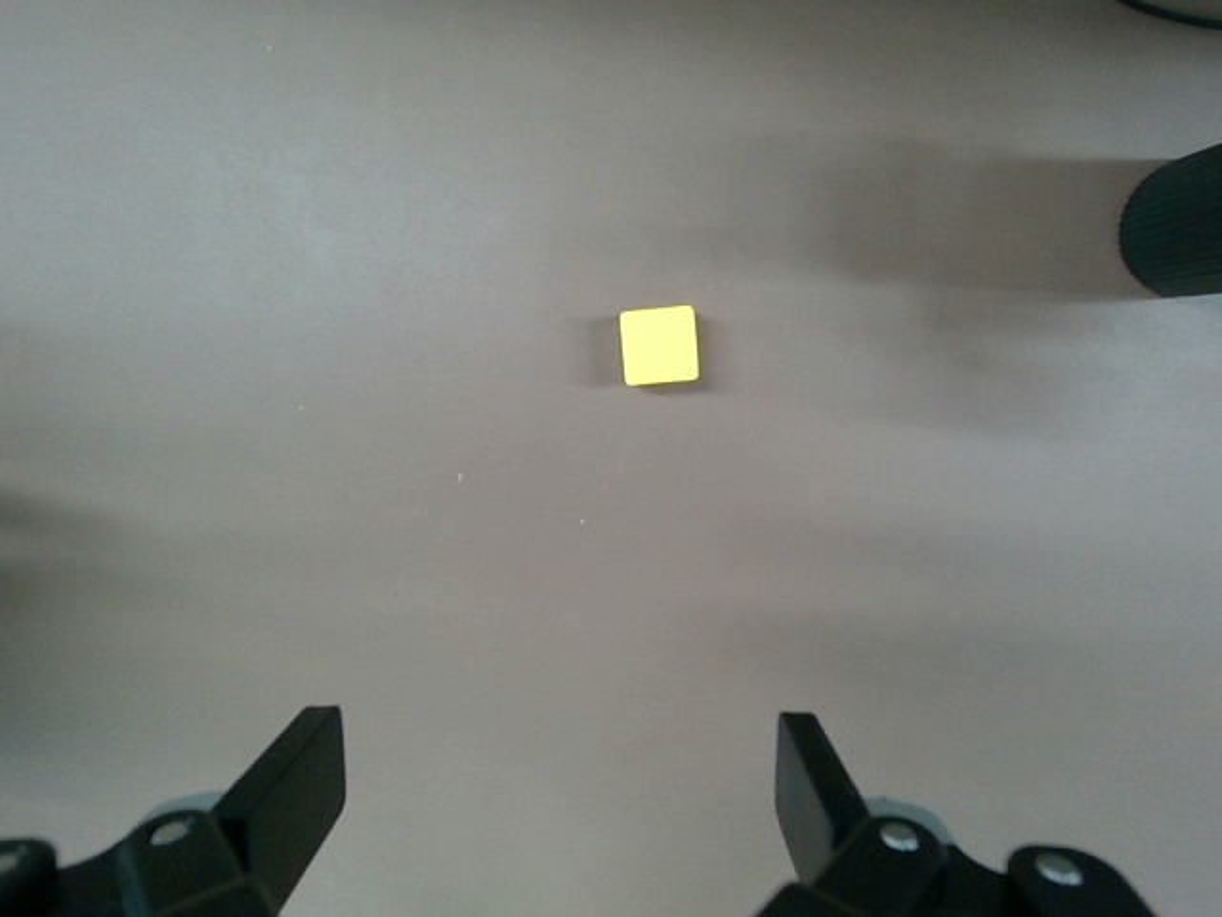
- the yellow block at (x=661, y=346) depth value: 49 centimetres
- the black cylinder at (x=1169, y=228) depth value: 46 centimetres
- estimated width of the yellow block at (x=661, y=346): 5 centimetres
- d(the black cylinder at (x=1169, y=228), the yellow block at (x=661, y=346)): 33 centimetres
